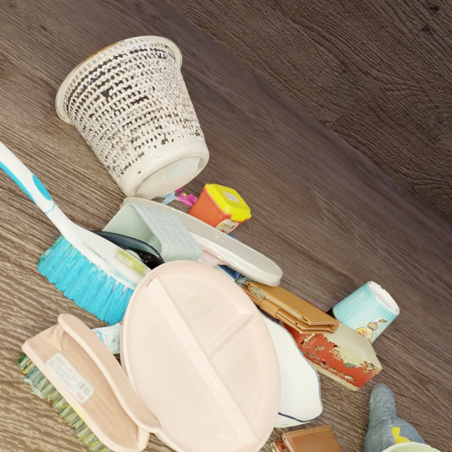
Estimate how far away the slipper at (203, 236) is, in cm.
95.7
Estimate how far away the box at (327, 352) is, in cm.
102.3
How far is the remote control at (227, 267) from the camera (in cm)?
105.7
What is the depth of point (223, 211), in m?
1.06
